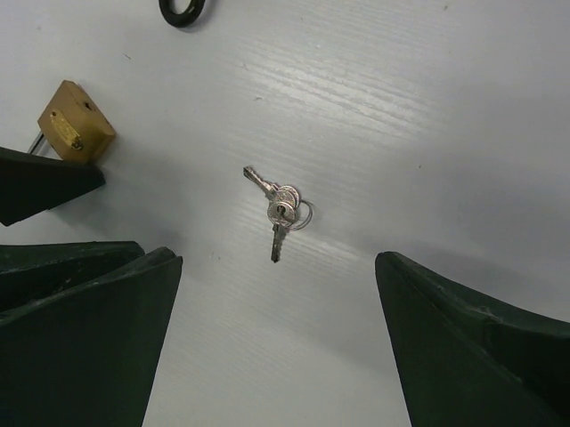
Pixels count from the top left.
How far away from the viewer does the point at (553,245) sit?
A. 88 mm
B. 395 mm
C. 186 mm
C
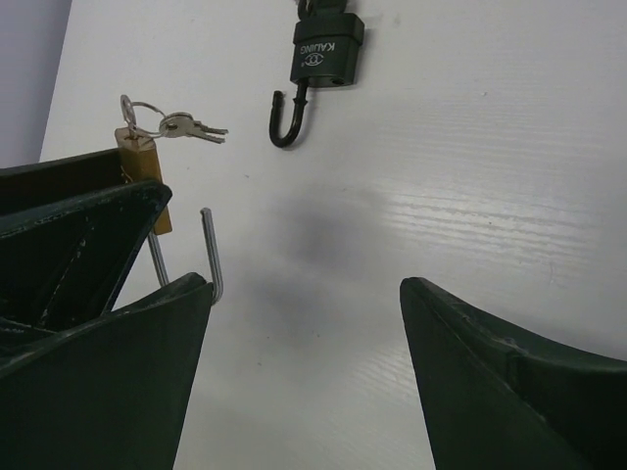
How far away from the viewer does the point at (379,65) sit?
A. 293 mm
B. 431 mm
A
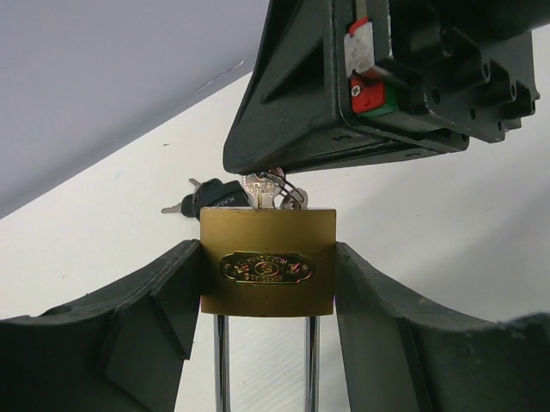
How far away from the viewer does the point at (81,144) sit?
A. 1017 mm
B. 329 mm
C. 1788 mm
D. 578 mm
D
